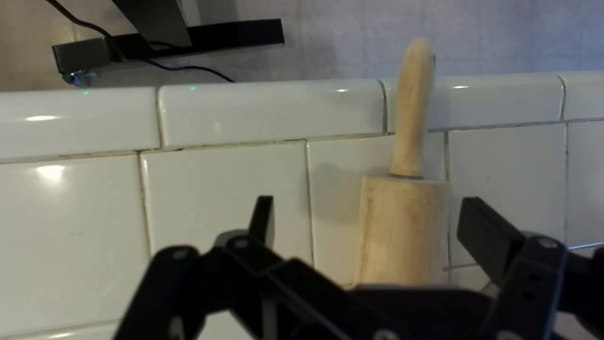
depth of the spot at pixel (x=390, y=27)
Its depth is about 99.3 centimeters.
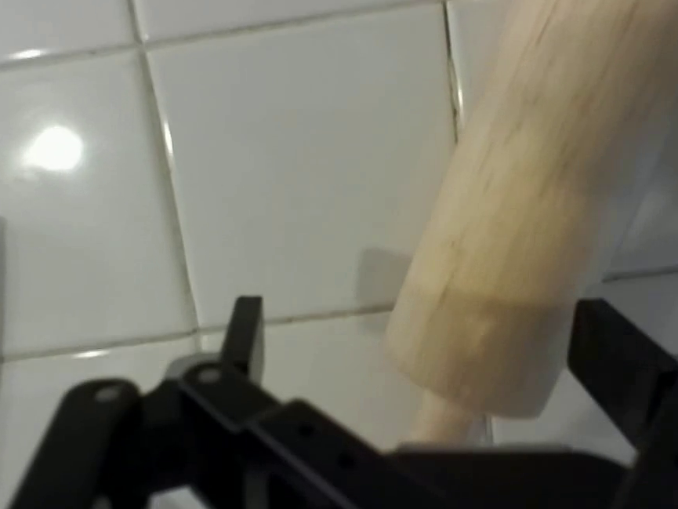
depth of the spot at pixel (x=335, y=445)
Its depth is about 8.8 centimeters.
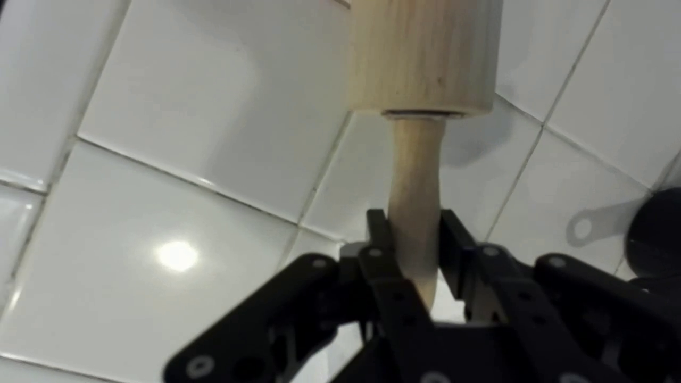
depth of the barrel located at (x=423, y=58)
Its depth is about 13.1 centimeters.
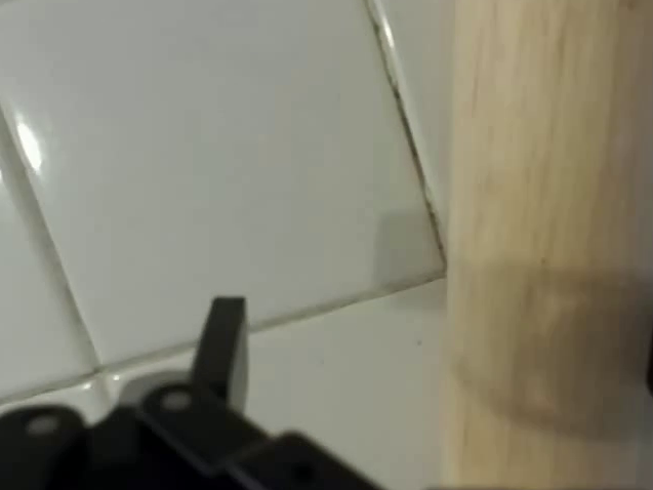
depth of the rolling pin located at (x=574, y=129)
Its depth is about 15.0 centimeters.
